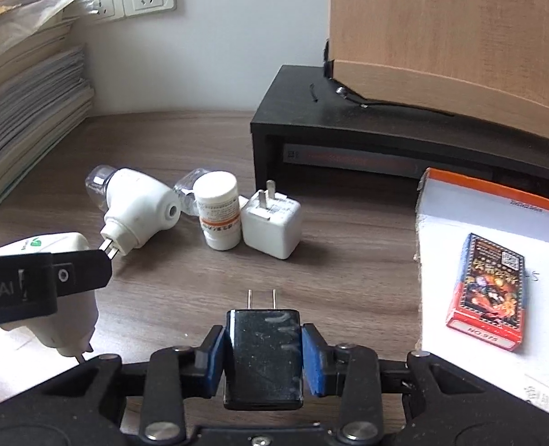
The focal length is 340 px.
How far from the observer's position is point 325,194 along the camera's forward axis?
12.75 inches

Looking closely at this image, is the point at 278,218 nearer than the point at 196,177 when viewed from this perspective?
Yes

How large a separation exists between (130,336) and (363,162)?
10.80 inches

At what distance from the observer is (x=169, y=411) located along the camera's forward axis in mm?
59

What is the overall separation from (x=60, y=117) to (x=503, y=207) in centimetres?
58.7

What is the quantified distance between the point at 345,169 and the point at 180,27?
317 mm

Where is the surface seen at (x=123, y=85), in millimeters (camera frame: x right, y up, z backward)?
(-246, 233, -490)

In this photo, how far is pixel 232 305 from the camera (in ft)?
0.75

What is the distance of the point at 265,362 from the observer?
0.398ft

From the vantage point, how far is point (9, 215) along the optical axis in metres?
0.32

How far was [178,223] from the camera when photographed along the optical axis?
295 millimetres

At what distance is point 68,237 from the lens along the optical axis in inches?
5.77

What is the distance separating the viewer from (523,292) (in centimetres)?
20.1

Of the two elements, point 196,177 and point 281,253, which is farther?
point 196,177

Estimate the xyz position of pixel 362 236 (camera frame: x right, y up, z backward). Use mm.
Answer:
(74, -11, -279)

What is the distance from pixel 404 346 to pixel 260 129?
20.1 cm

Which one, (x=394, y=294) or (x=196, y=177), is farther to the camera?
(x=196, y=177)
